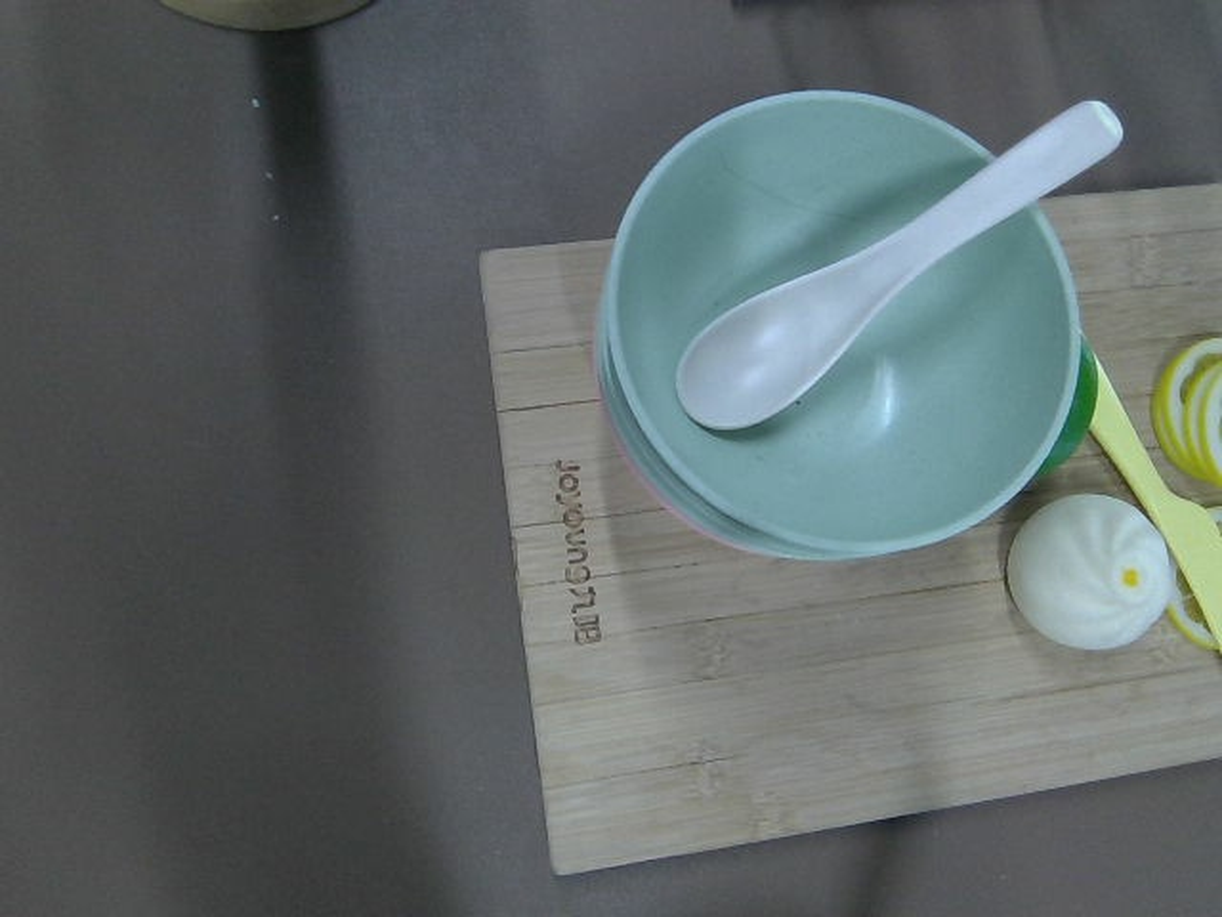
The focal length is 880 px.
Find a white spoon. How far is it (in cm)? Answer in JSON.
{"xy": [770, 348], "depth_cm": 28.3}
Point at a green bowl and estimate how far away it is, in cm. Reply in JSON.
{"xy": [940, 411], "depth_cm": 28.6}
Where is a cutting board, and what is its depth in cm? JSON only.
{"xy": [728, 698], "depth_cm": 34.1}
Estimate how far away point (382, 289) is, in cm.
34.9
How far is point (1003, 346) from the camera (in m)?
0.274
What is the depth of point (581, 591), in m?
0.338
